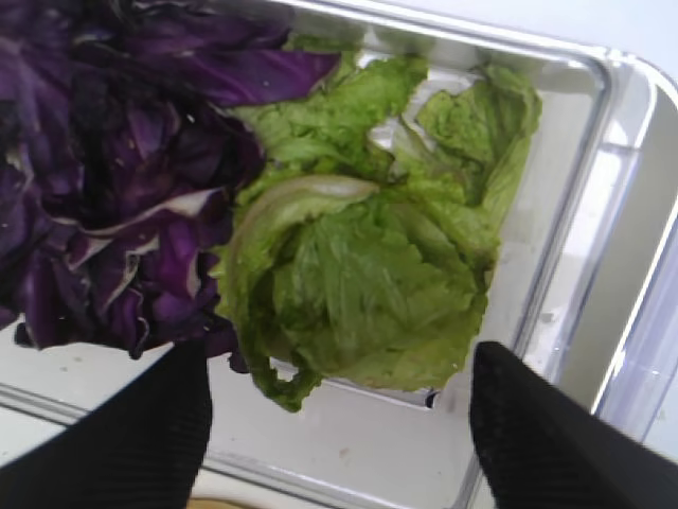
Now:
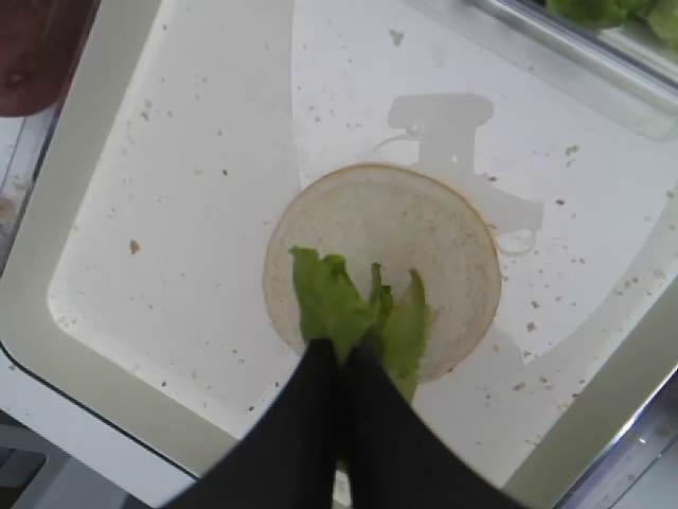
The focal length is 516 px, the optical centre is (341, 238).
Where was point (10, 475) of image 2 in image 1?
out of view
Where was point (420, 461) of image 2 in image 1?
on the gripper
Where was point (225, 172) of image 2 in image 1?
out of view
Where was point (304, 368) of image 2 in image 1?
on the gripper
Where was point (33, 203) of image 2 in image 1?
out of view
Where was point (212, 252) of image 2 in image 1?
out of view
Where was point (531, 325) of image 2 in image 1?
out of view
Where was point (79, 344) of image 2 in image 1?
out of view
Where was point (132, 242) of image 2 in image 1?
out of view
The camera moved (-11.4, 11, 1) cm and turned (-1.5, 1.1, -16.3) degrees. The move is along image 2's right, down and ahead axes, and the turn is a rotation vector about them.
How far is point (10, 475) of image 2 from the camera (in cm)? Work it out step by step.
Match in image 1: out of view, so can't triangulate
Depth ≈ 49.3 cm
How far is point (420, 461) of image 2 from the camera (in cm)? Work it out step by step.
Match in image 1: it moves with the camera, so can't triangulate
Depth ≈ 7.2 cm
